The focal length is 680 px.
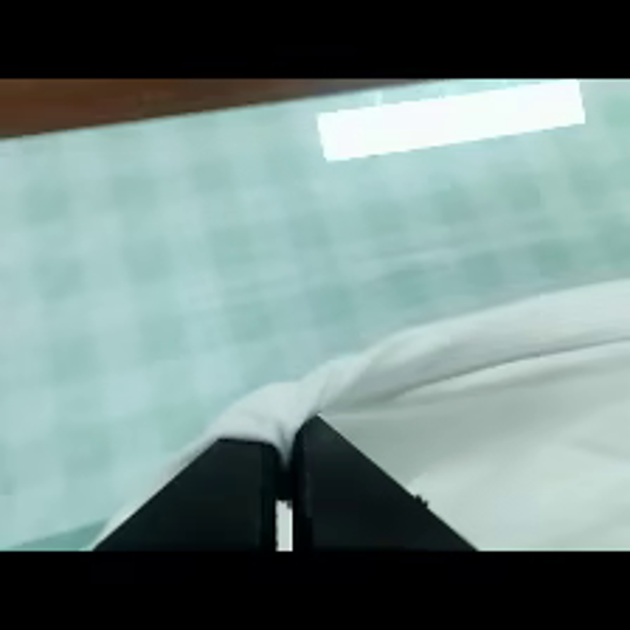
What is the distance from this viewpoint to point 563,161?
28.36 inches

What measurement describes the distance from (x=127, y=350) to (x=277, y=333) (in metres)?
0.130

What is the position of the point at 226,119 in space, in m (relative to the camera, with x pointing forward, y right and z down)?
(0.694, -0.069, -0.212)

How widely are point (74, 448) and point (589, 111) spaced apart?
64.3 centimetres

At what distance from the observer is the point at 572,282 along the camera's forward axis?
2.169 feet

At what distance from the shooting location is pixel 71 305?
0.592 metres

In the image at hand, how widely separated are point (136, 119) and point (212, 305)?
0.220 meters

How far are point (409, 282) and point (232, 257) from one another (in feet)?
0.554

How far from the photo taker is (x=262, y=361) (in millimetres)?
591

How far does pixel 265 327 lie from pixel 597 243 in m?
0.352

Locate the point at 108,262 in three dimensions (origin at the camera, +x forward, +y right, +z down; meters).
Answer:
(0.614, -0.168, -0.057)

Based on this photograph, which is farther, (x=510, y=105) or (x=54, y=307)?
(x=510, y=105)

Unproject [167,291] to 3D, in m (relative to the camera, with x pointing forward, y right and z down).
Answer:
(0.610, -0.114, -0.031)

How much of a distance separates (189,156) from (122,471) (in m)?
0.317

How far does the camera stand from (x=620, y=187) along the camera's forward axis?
0.715 meters

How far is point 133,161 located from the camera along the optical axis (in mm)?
662

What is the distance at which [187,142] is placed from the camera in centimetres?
67.8

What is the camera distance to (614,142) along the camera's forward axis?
739 millimetres

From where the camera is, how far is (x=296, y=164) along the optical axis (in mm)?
684
